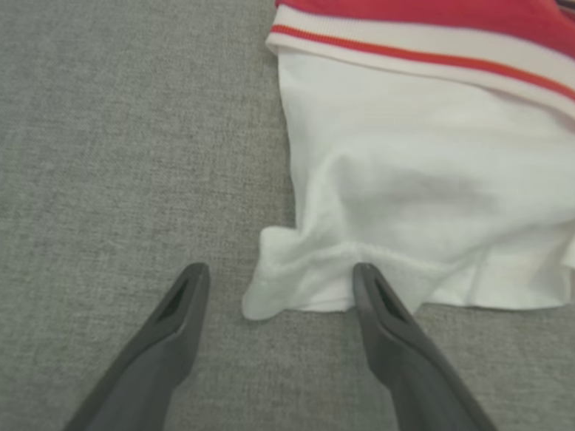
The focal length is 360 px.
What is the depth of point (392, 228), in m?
0.100
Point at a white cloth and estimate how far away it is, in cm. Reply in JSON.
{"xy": [458, 187], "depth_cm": 9.6}
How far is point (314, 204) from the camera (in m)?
0.094
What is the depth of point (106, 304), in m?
0.098
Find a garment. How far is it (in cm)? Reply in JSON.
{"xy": [514, 130], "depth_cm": 10.5}
